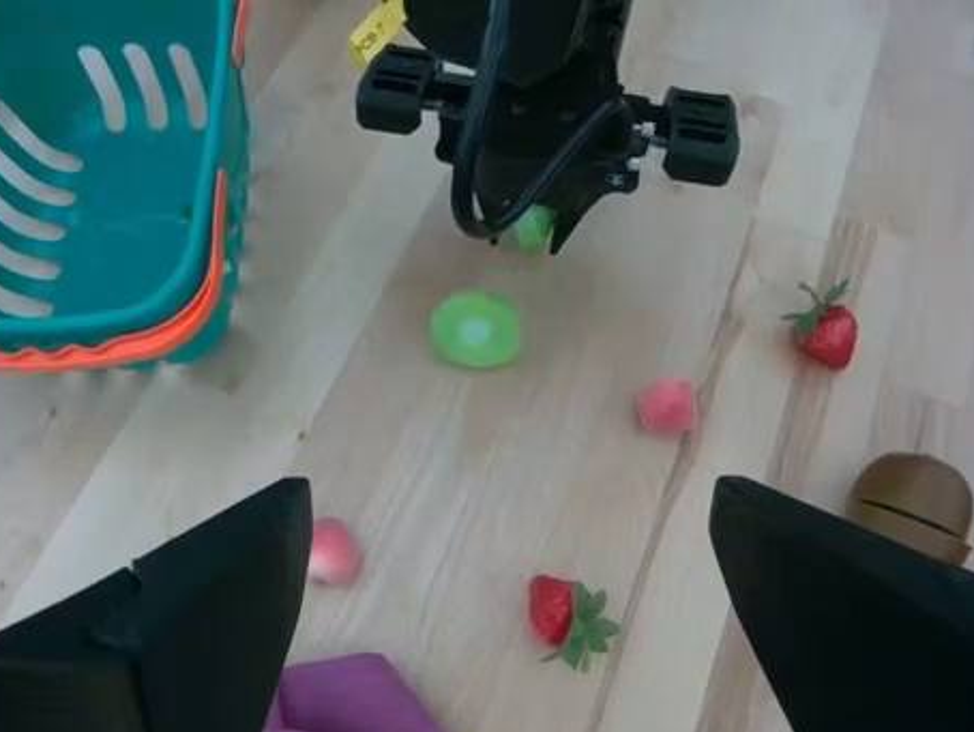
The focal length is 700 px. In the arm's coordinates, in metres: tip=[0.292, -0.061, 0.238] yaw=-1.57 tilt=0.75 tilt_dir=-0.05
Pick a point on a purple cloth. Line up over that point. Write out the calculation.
Purple cloth: pixel (348, 722)
Where the gripper would land: (455, 628)
Offset right in the picture ≈ -0.048 m
Offset up in the picture ≈ -0.041 m
Picture right, in the arm's axes = (cos(yaw), sin(yaw)) = (cos(-1.57), sin(-1.57)) = (0.001, -1.000)
Picture up, in the arm's axes = (-sin(yaw), cos(yaw)) = (1.000, 0.001)
Move = offset right × picture right + offset up × picture up = -0.048 × (0.001, -1.000) + (-0.041) × (1.000, 0.001) = (-0.041, 0.048) m
Target = tip + move = (0.292, -0.061) + (-0.041, 0.048) = (0.251, -0.013) m
Length of the move = √((-0.041)² + 0.048²) = 0.063 m
Lined up before moving (within 0.02 m)? 0.063 ≥ 0.02, so no
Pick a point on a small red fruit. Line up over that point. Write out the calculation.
Small red fruit: pixel (824, 325)
Where the gripper would land: (455, 628)
Offset right in the picture ≈ 0.199 m
Offset up in the picture ≈ 0.153 m
Picture right, in the arm's axes = (cos(yaw), sin(yaw)) = (cos(-1.57), sin(-1.57)) = (0.001, -1.000)
Picture up, in the arm's axes = (-sin(yaw), cos(yaw)) = (1.000, 0.001)
Move = offset right × picture right + offset up × picture up = 0.199 × (0.001, -1.000) + 0.153 × (1.000, 0.001) = (0.153, -0.199) m
Target = tip + move = (0.292, -0.061) + (0.153, -0.199) = (0.445, -0.260) m
Length of the move = √(0.153² + (-0.199)²) = 0.251 m
Lined up before moving (within 0.02 m)? 0.251 ≥ 0.02, so no
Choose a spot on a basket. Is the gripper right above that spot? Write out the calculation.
Basket: pixel (56, 151)
Where the gripper would land: (455, 628)
Offset right in the picture ≈ -0.248 m
Offset up in the picture ≈ 0.280 m
Picture right, in the arm's axes = (cos(yaw), sin(yaw)) = (cos(-1.57), sin(-1.57)) = (0.001, -1.000)
Picture up, in the arm's axes = (-sin(yaw), cos(yaw)) = (1.000, 0.001)
Move = offset right × picture right + offset up × picture up = -0.248 × (0.001, -1.000) + 0.280 × (1.000, 0.001) = (0.280, 0.248) m
Target = tip + move = (0.292, -0.061) + (0.280, 0.248) = (0.572, 0.187) m
Length of the move = √(0.280² + 0.248²) = 0.374 m
Lined up (within 0.02 m)? 0.374 ≥ 0.02, so no
